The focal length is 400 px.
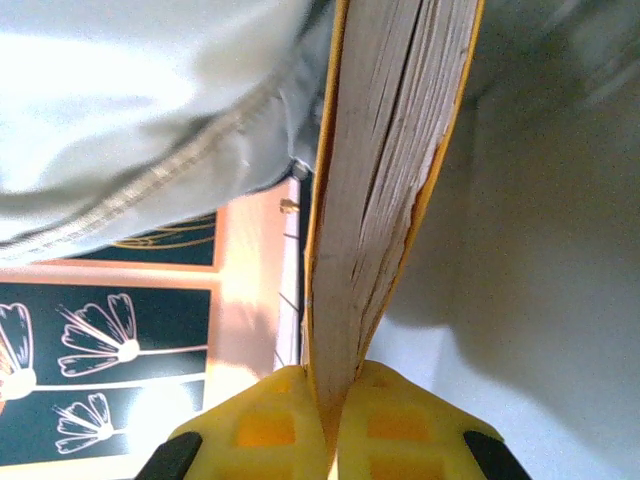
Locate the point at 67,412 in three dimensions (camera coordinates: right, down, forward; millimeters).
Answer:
(-430, 287, 666)

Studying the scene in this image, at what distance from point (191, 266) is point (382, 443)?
69.0 centimetres

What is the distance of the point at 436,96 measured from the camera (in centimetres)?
6.9

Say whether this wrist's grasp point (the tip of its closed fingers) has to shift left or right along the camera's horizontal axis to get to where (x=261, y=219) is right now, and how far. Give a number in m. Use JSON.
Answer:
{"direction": "left", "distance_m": 0.110}

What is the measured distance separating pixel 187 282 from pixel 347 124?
2.266 feet

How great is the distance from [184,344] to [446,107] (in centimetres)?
72.9

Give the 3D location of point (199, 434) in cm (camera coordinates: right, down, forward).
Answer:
(-2.0, 3.1, 6.4)

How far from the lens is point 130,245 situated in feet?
2.221

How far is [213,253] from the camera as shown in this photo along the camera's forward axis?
717 millimetres

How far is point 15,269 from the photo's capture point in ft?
2.067

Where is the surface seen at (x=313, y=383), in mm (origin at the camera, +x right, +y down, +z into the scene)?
(-1, 29, 81)

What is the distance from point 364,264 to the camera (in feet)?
0.246

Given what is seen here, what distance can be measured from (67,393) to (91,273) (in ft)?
0.685

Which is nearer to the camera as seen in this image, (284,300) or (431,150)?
(431,150)

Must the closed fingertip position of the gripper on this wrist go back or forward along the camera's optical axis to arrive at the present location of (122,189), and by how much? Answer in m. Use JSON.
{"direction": "forward", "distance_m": 0.070}

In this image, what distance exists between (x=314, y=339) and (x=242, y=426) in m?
0.020

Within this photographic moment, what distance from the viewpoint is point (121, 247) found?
673mm

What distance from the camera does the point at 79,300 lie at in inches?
25.99

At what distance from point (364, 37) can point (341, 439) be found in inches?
2.54

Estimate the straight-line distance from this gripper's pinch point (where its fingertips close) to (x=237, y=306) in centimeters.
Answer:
66.7

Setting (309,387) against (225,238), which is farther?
(225,238)

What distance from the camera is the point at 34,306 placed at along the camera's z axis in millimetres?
642

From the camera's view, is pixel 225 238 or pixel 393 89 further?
pixel 225 238

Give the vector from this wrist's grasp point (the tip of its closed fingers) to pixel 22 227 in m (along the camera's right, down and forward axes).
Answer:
(-0.114, -0.041, 0.054)

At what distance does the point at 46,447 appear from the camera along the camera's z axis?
660 mm
